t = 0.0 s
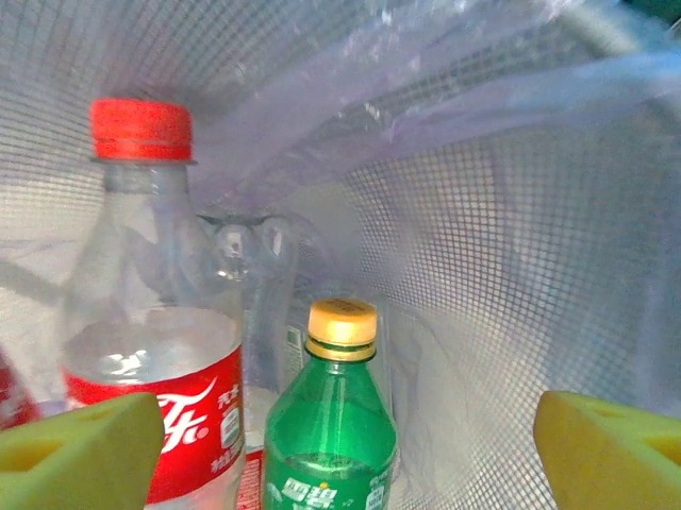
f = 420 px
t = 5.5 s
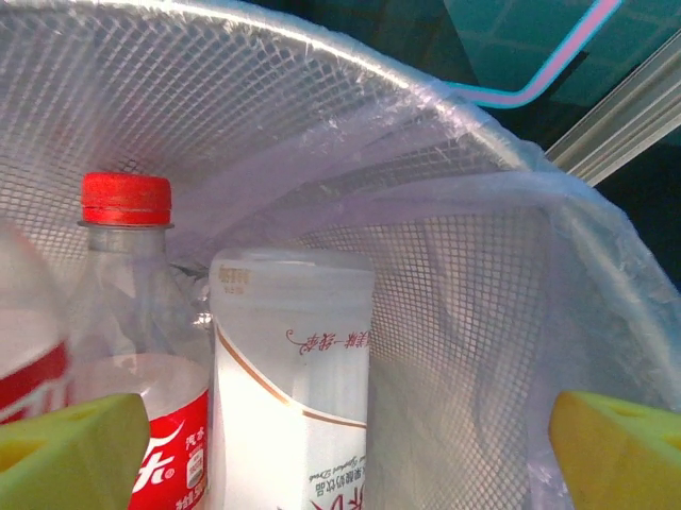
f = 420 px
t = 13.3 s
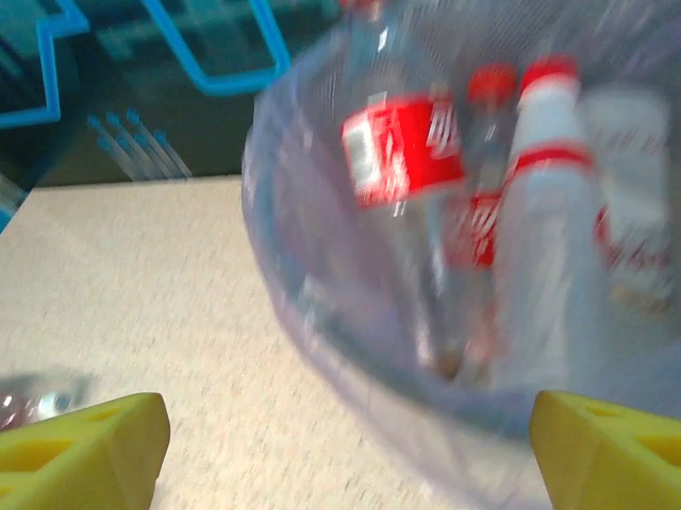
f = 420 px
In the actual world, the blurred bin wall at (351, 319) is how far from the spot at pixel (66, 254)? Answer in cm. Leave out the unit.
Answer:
67.6
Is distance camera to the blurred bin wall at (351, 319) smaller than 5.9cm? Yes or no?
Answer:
no
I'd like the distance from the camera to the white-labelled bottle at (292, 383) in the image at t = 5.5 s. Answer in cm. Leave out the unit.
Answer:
14.9
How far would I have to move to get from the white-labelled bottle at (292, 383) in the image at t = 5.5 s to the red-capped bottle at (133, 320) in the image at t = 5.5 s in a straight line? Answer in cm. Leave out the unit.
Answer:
6.4
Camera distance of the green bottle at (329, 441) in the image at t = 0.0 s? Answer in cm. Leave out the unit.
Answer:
16.6
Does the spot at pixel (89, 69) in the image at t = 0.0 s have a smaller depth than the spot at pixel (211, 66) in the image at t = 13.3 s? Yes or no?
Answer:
yes
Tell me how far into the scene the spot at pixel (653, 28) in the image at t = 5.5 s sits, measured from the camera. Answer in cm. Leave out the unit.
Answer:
26.7
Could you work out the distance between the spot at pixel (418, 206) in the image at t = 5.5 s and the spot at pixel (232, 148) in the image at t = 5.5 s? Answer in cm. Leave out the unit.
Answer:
7.0
